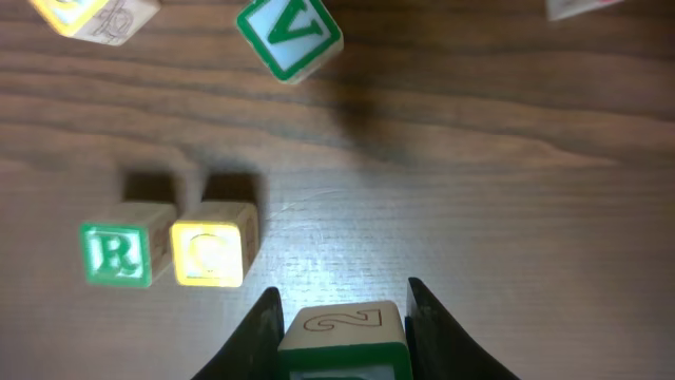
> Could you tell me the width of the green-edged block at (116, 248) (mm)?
30
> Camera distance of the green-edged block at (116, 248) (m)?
0.151
